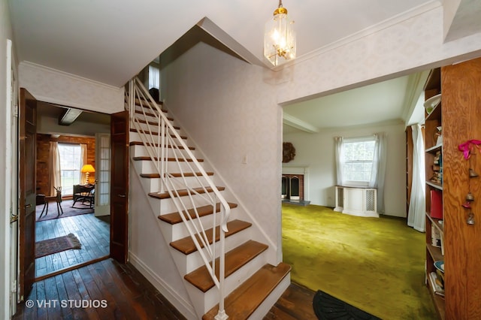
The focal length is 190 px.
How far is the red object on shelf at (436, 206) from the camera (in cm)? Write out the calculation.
Edges: (436, 190), (436, 218)
Actual span ≈ 28.2 cm
Span in pixels = 218 − 190 = 28 px
Depth = focal length × actual span ÷ span in pixels = 190 × 28.2 ÷ 28 = 191.4 cm
